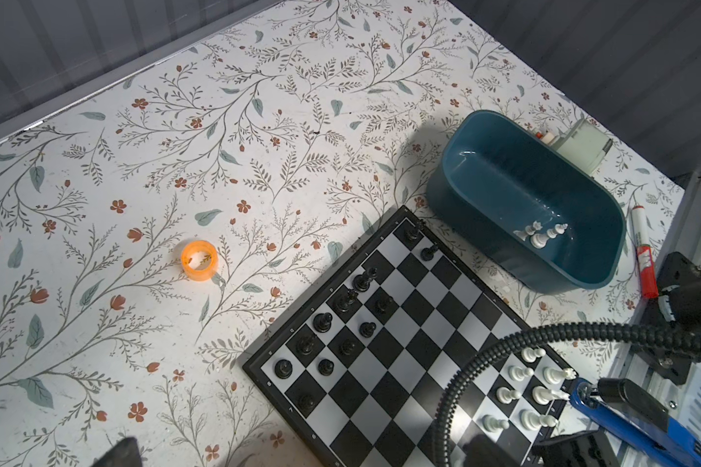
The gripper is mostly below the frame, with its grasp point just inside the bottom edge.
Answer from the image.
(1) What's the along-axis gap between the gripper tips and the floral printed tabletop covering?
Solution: approximately 7.8 inches
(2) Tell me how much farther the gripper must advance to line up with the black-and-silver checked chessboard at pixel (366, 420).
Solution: approximately 6.7 inches
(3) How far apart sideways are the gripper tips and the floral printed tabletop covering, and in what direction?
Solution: 10.3 inches to the left
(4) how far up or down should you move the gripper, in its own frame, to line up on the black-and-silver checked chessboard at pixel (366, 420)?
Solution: 7.5 inches down
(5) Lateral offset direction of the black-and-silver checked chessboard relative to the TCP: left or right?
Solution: right
